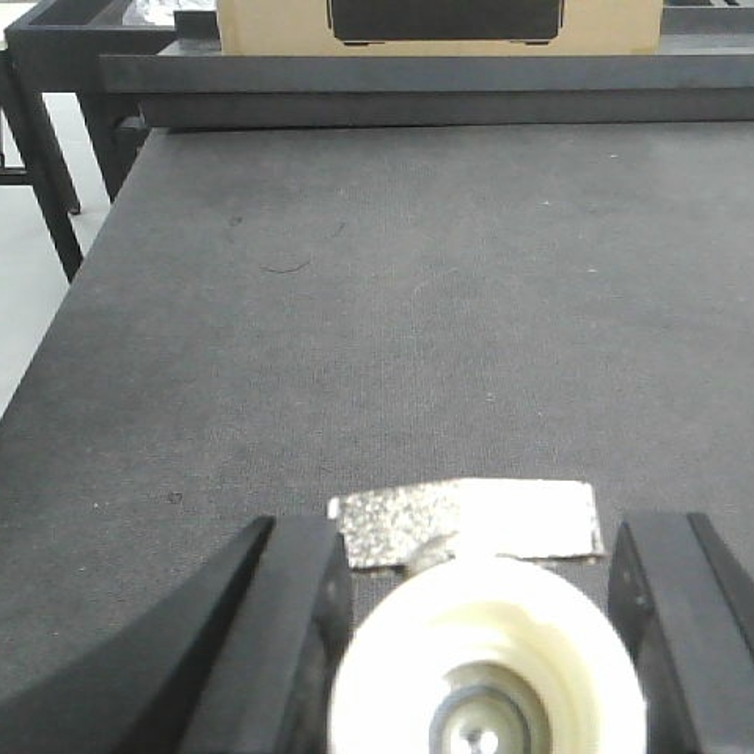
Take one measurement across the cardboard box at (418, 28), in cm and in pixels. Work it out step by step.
Physical size ≈ 44.7 cm
Edges: (220, 28), (658, 28)
Size in pixels = 658 − 220 = 438 px
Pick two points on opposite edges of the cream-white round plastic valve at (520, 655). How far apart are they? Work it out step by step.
Physical size ≈ 3.3 cm
Edges: (346, 655), (625, 655)
Size in pixels = 625 − 346 = 279 px
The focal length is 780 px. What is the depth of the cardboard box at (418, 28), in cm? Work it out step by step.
Depth = focal length × physical size ÷ size in pixels = 780 × 44.7 ÷ 438 = 79.6 cm
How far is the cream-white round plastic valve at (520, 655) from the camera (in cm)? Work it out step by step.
Depth = focal length × physical size ÷ size in pixels = 780 × 3.3 ÷ 279 = 9.2 cm
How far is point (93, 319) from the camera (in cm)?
58.9
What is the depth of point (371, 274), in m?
0.634
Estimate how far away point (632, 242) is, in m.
0.673
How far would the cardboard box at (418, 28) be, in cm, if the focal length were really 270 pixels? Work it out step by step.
Depth = focal length × physical size ÷ size in pixels = 270 × 44.7 ÷ 438 = 27.6 cm
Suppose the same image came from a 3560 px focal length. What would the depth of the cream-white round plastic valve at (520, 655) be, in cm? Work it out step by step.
Depth = focal length × physical size ÷ size in pixels = 3560 × 3.3 ÷ 279 = 42.1 cm
